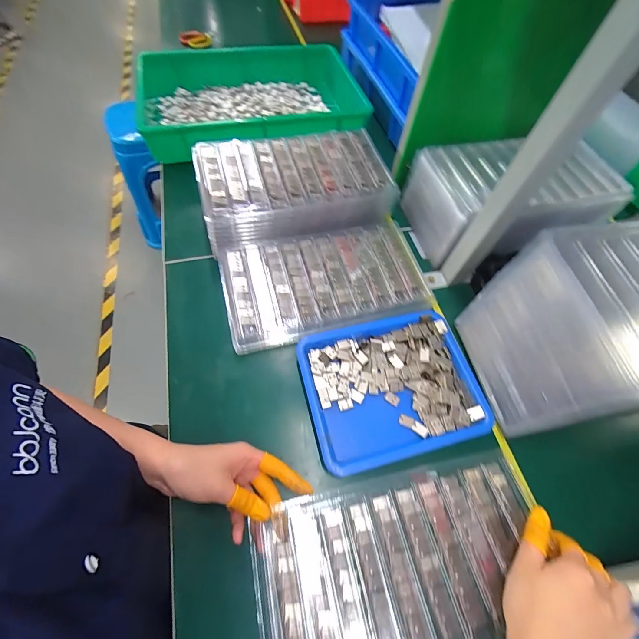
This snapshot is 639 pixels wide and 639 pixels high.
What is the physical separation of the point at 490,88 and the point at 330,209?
1.592 ft

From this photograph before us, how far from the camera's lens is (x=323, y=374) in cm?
41.3

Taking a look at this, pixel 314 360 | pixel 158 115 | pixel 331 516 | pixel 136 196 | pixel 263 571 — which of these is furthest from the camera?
pixel 136 196

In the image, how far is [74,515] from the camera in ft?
0.693

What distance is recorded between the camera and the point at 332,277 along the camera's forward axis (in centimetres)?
47.1

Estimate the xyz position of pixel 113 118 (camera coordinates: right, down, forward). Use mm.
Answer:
(-674, -658, 1028)

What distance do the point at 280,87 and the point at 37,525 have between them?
902 millimetres

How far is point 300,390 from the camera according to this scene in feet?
1.363

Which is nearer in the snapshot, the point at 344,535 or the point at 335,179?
the point at 344,535

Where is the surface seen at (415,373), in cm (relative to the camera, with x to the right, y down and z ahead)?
(12.9, 7.3, 42.0)

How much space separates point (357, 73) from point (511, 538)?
921mm

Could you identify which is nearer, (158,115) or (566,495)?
(566,495)

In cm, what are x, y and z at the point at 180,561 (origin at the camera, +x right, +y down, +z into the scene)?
(-13.6, 23.7, 30.7)

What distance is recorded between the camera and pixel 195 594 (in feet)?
0.970

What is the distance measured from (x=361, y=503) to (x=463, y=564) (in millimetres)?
116

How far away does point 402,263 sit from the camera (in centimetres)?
50.0

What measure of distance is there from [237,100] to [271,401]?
2.268 feet

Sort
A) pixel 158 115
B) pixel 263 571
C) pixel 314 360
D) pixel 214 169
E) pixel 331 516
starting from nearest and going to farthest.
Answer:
pixel 263 571, pixel 331 516, pixel 314 360, pixel 214 169, pixel 158 115

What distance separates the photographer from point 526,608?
25.8 centimetres

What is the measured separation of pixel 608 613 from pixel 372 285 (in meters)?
0.393

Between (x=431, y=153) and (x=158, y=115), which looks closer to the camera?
(x=431, y=153)

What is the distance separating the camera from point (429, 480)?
358mm

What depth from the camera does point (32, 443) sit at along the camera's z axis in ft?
0.703
